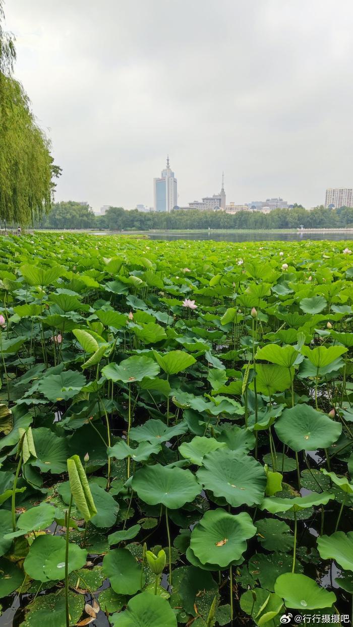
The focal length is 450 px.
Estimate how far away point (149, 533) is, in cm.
257.5
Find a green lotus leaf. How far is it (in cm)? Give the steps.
Location: (294, 502)
Edge pixels: (259, 506), (334, 497)
Span in pixels = sqrt((334 - 259)^2 + (506 - 497)^2) = 76 px
Physical span ≈ 36.1 cm
Distance = focal length * physical span / span in pixels = 450 * 36.1 / 76 = 213.8 cm
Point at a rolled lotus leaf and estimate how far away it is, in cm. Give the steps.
Location: (80, 488)
Edge pixels: (72, 456), (90, 519)
Span in pixels = sqrt((90 - 72)^2 + (519 - 456)^2) = 66 px
Physical span ≈ 26.3 cm
Distance = focal length * physical span / span in pixels = 450 * 26.3 / 66 = 179.3 cm
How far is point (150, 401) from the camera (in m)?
3.795
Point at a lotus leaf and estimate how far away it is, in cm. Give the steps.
Location: (233, 477)
Edge pixels: (202, 462), (264, 491)
Span in pixels = sqrt((264 - 202)^2 + (491 - 462)^2) = 68 px
Physical span ≈ 36.0 cm
Distance = focal length * physical span / span in pixels = 450 * 36.0 / 68 = 238.2 cm
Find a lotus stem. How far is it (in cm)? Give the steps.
Location: (128, 429)
Edge pixels: (128, 478), (129, 385)
Span in pixels = sqrt((129 - 128)^2 + (478 - 385)^2) = 93 px
Physical span ≈ 64.4 cm
Distance = focal length * physical span / span in pixels = 450 * 64.4 / 93 = 311.6 cm
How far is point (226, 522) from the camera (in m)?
2.167
